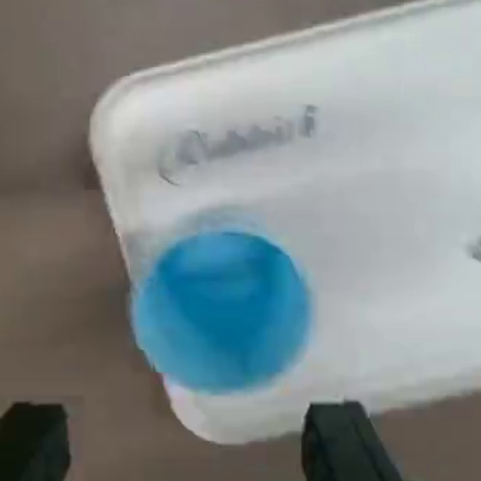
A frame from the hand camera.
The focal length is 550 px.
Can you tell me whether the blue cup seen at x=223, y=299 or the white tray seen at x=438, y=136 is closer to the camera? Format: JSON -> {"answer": "blue cup"}
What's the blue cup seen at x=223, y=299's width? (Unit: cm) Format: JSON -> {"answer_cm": 7.6}
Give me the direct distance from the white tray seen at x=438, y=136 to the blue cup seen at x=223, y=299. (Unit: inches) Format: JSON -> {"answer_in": 5.9}
